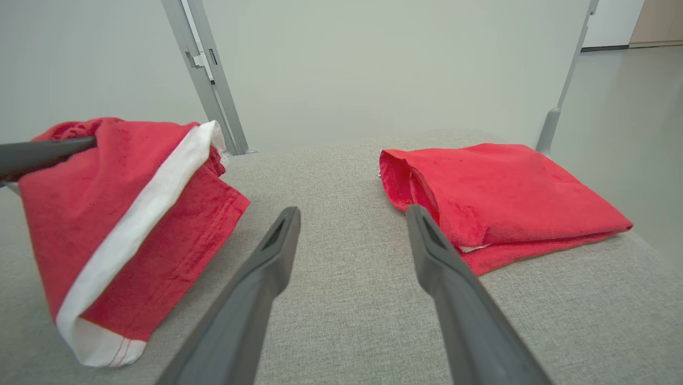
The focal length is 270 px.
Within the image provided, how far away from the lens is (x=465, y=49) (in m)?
0.692

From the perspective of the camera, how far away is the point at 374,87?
0.722 metres

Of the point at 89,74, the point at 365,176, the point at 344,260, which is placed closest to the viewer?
the point at 344,260

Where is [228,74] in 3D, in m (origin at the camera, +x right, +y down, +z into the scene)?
(-0.278, -0.292, 0.665)

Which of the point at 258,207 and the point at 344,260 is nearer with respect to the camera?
the point at 344,260

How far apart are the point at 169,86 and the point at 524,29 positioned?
91.6 cm

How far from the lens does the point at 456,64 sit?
0.712 m

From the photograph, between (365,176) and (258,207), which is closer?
(258,207)

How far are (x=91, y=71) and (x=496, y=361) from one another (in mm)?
912

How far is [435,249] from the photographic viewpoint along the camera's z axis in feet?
0.280

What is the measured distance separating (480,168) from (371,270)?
158mm

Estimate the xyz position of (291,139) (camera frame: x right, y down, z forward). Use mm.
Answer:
(-144, -152, 780)

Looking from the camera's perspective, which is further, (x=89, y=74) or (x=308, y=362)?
(x=89, y=74)

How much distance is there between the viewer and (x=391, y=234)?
0.877 ft

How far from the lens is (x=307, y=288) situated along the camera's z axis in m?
0.226

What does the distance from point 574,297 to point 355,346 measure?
176mm

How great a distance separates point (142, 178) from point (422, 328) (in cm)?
22.0

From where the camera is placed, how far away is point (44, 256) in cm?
15.0

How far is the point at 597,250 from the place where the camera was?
239 millimetres

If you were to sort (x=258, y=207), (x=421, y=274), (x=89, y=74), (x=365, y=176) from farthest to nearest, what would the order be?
(x=89, y=74)
(x=365, y=176)
(x=258, y=207)
(x=421, y=274)

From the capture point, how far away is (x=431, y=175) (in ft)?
0.844

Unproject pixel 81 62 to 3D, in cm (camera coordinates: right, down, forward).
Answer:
(-61.4, -30.8, 61.2)

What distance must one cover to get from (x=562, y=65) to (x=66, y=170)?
104.7cm
